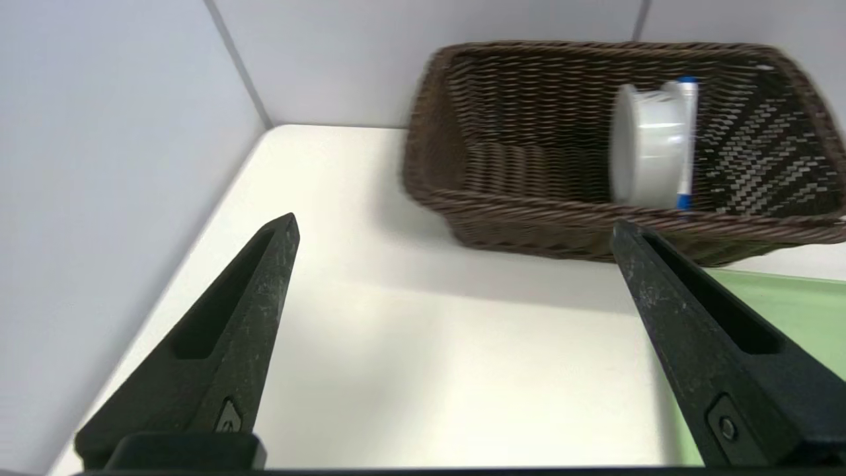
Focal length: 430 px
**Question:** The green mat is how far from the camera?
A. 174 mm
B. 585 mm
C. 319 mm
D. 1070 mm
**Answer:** C. 319 mm

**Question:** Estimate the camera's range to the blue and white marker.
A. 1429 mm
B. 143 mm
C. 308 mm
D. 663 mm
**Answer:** C. 308 mm

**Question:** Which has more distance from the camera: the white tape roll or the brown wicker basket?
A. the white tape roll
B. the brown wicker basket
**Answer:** B. the brown wicker basket

